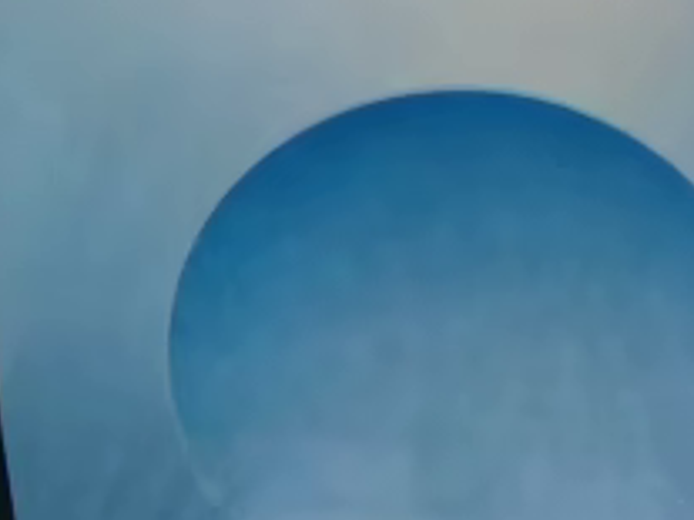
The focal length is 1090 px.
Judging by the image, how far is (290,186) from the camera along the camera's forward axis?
0.077 metres

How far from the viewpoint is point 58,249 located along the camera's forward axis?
3.18 inches

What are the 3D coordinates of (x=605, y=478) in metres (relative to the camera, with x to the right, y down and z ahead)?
(0.020, 0.017, 0.083)

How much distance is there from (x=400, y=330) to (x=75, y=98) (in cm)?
2.8

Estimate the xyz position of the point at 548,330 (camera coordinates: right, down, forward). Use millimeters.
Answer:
(15, 5, 79)

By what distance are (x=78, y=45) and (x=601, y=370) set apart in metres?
0.043

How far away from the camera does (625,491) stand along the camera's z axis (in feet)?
0.273

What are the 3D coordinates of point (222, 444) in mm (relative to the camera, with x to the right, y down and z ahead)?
(-9, 14, 85)

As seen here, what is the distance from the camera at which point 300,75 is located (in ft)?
0.242

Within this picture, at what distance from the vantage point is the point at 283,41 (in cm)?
7.3

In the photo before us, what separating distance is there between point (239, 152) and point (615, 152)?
0.026m

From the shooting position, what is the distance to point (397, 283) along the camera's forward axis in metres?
0.079

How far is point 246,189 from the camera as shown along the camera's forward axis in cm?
7.7

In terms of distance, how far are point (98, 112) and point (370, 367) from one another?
2.7cm

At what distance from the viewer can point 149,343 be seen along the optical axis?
3.26 inches

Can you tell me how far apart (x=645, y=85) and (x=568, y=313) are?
0.018m

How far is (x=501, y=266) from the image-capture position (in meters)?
0.078
